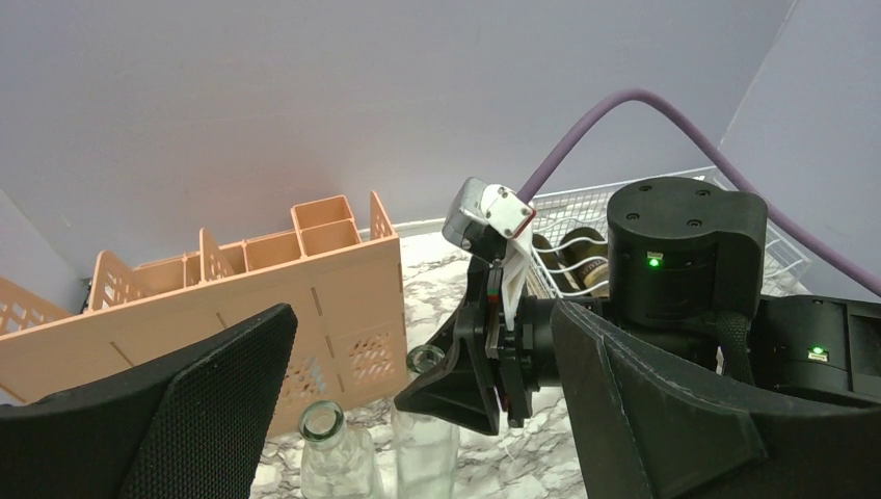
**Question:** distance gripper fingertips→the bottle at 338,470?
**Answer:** 23.3cm.

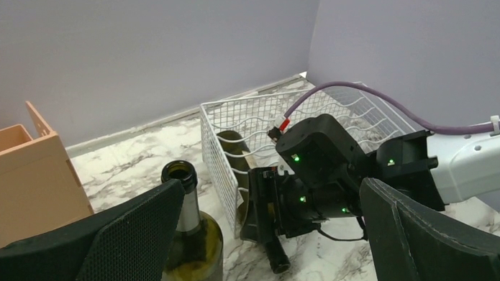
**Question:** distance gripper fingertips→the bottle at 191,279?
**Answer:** 22.4cm.

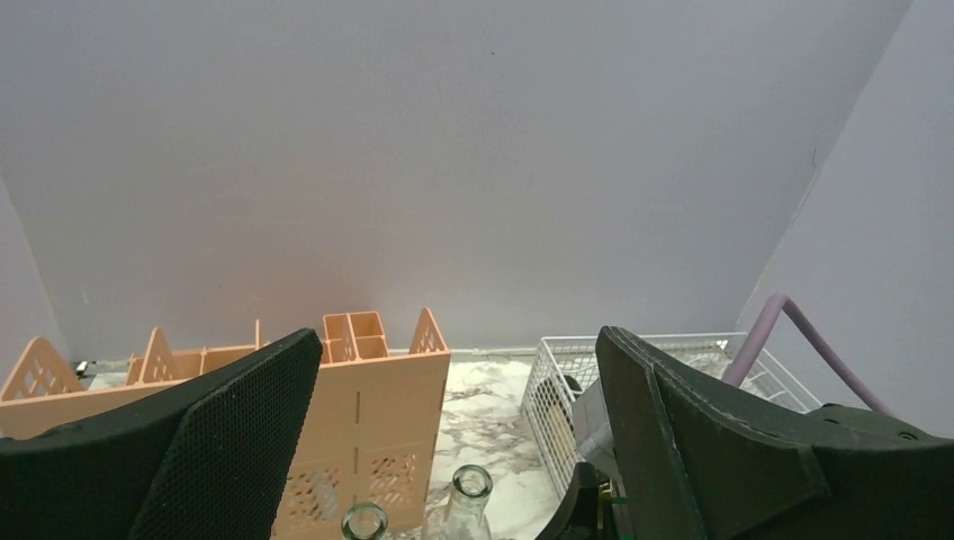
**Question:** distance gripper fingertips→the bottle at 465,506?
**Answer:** 24.4cm.

